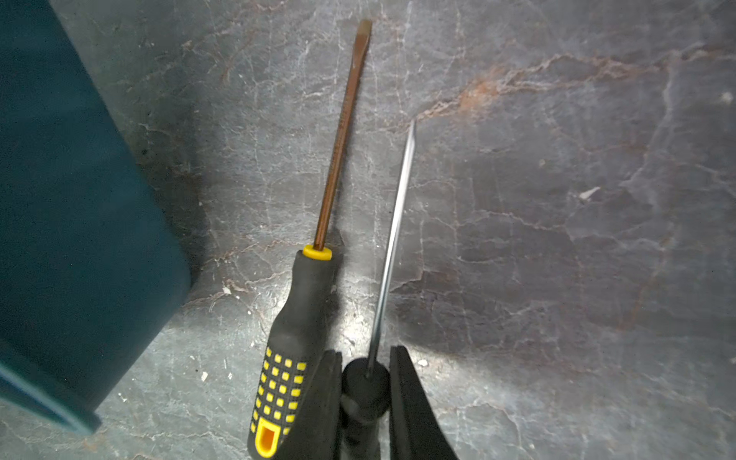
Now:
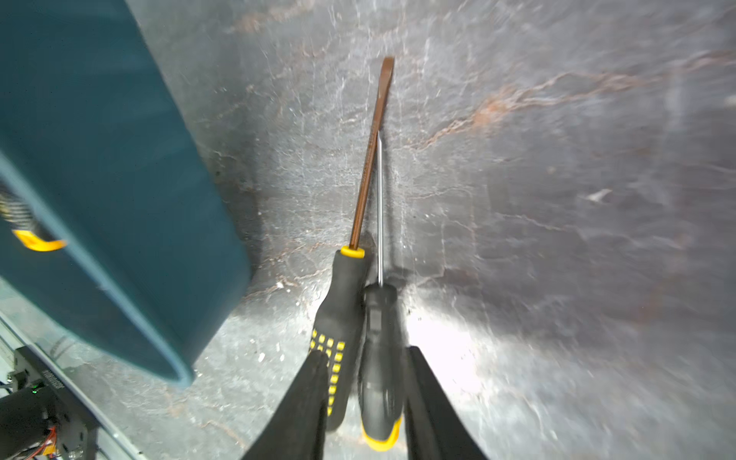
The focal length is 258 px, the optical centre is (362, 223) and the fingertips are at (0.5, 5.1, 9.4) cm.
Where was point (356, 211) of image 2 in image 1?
[322, 204]
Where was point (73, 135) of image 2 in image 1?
out of view
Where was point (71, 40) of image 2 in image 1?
out of view
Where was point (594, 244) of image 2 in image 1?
[582, 246]
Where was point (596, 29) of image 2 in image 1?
[596, 7]
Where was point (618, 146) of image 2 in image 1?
[611, 140]
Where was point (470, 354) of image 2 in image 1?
[448, 365]
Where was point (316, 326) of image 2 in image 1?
[271, 343]
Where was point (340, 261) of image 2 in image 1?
[303, 264]
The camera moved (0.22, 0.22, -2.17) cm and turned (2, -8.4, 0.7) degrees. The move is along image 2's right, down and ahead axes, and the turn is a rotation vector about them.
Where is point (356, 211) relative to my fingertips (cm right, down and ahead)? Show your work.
Same point in image 1: (322, 204)
Lens distortion: small
With the camera's turn undone = (322, 204) rotated by (-2, 8.4, -0.7) degrees = (360, 213)
Parallax in x = 360 - 356 = 4 px, too small to triangulate
Depth by eye: about 14.2 cm
Right of the camera = (x - centre x) * depth / focal length = (356 - 362) * 14.2 / 258 = -0.3 cm
Down from the camera = (y - centre y) * depth / focal length = (211 - 223) * 14.2 / 258 = -0.7 cm
Offset = (right, down, depth) - fingertips = (-0.3, -0.7, 14.2) - (0.5, 5.1, 9.4) = (-0.8, -5.8, 4.8) cm
Between the fingers? no
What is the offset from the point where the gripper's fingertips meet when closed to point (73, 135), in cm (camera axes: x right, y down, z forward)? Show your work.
Same point in image 1: out of view, so can't triangulate
Depth by eye: about 8.2 cm
Right of the camera: about -9.2 cm
Down from the camera: about -2.6 cm
Offset = (right, down, depth) - fingertips = (-9.2, -2.6, 8.2) - (0.5, 5.1, 9.4) = (-9.7, -7.7, -1.2) cm
Between the fingers? no
